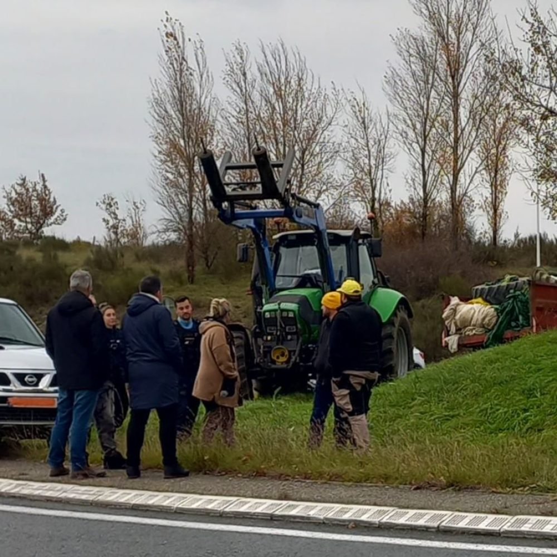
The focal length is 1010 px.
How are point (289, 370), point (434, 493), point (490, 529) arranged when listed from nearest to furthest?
point (490, 529) → point (434, 493) → point (289, 370)

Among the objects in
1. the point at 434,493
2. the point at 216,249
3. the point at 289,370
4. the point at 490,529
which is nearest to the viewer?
the point at 490,529

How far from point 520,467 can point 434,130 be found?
3232 cm

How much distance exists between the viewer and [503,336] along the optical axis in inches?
786

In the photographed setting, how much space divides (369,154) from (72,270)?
1331 centimetres

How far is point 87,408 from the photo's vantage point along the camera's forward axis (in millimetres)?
9359

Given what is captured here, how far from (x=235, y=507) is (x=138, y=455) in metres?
1.75

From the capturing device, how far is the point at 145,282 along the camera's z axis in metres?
9.23

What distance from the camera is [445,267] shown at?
34656mm

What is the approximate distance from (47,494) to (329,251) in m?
8.23

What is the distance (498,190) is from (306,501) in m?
36.9

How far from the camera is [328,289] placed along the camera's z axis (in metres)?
15.8

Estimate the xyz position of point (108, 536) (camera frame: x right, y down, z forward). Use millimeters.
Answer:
(-1181, 1788, 7016)

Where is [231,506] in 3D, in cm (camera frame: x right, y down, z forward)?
(-36, 173, 770)

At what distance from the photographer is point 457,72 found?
38969mm

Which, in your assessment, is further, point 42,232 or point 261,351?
point 42,232

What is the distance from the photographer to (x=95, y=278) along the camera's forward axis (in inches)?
1433

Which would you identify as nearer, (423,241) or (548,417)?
(548,417)

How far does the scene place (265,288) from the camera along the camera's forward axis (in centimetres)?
1620

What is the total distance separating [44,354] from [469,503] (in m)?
5.53

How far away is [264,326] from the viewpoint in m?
15.2

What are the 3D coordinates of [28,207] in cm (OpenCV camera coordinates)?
(-1350, -384, 5462)
